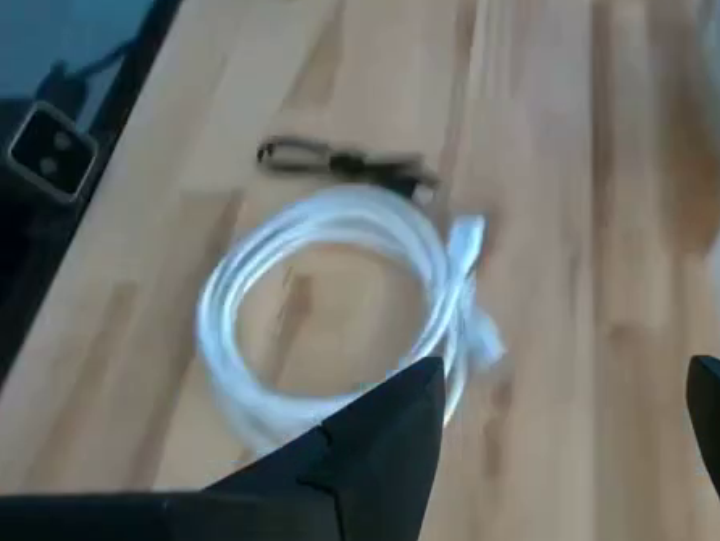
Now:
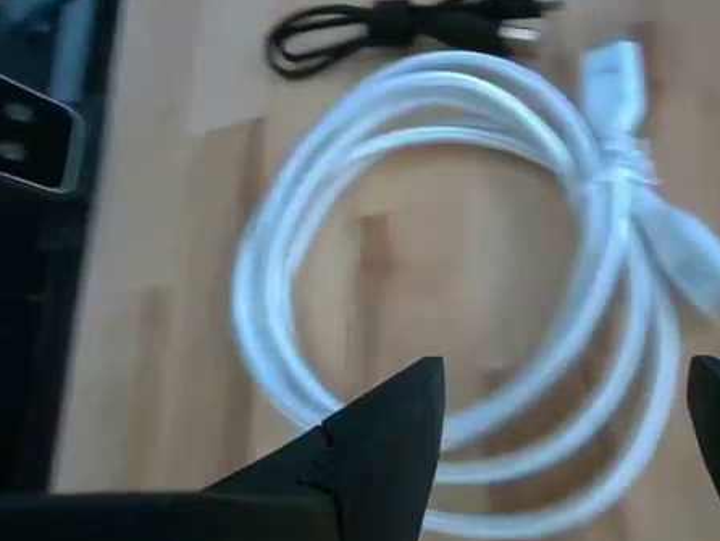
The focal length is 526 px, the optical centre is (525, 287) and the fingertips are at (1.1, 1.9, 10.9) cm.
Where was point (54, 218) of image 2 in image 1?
[45, 216]
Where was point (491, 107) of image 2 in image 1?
[396, 231]
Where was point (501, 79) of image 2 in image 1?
[407, 218]
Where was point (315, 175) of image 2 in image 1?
[276, 243]
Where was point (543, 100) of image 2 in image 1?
[427, 237]
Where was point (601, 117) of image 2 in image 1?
[455, 254]
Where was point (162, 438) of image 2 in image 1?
[106, 387]
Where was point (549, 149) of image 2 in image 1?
[422, 265]
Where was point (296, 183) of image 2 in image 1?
[261, 244]
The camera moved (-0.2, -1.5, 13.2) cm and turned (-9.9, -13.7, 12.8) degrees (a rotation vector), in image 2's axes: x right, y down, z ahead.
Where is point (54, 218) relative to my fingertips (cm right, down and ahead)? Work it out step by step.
Same point in image 1: (45, 216)
Lens distortion: small
With the camera's turn undone = (45, 216) rotated by (9.9, 13.7, -12.8) degrees = (218, 222)
Parallax in x = 218 - 54 = 164 px
Pixels from centre = 218 - 525 = -307 px
Depth = (focal length · move right - pixels from centre · move ahead) / parallax = (526 · (-0.2) - (-307) · 13.2) / 164 = (-105.2 - (-4052.4)) / 164 = 3947.2 / 164 = 24.1 cm
Right of the camera ≈ -21.9 cm
Down from the camera ≈ -3.2 cm
From the fingertips = (right, down, depth) - fingertips = (-21.9, -3.2, 24.1) - (1.1, 1.9, 10.9) = (-23.0, -5.1, 13.2) cm
Is that point where the fingertips would close? no
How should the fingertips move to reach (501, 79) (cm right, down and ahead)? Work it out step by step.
Same point in image 1: (407, 218)
Lens distortion: small
With the camera's turn undone = (407, 218) rotated by (9.9, 13.7, -12.8) degrees = (510, 141)
Parallax in y = 141 - 79 = 62 px
Pixels from centre = 141 - 287 = -146 px
Depth = (focal length · move down - pixels from centre · move ahead) / parallax = (526 · (-1.5) - (-146) · 13.2) / 62 = (-789 - (-1927.2)) / 62 = 1138.2 / 62 = 18.4 cm
Right of the camera = (x - centre x) · depth / focal length = (501 - 525) · 18.4 / 526 = -0.8 cm
Down from the camera = (y - centre y) · depth / focal length = (79 - 287) · 18.4 / 526 = -7.3 cm
From the fingertips = (right, down, depth) - fingertips = (-0.8, -7.3, 18.4) - (1.1, 1.9, 10.9) = (-1.9, -9.2, 7.5) cm
Is that point where the fingertips would close? no
